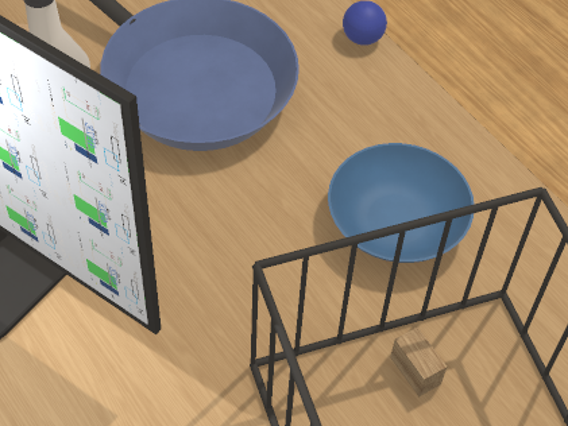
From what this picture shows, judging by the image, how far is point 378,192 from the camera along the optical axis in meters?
1.29

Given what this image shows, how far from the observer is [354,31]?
55.01 inches

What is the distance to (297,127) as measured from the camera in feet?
4.42

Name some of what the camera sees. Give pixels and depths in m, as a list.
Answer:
- pan [192, 64]: 1.397 m
- ball [364, 22]: 1.388 m
- bowl [398, 197]: 1.287 m

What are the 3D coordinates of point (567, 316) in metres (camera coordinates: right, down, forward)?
(0.310, 0.113, 1.207)

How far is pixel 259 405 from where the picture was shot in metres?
1.13

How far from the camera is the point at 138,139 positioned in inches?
32.57

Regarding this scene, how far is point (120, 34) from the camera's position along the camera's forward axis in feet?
4.50

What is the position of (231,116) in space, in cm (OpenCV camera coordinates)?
(-6.4, -11.8, 134.9)

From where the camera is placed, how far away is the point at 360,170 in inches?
50.58

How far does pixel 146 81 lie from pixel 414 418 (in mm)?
542

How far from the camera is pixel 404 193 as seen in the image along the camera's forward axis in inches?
50.83
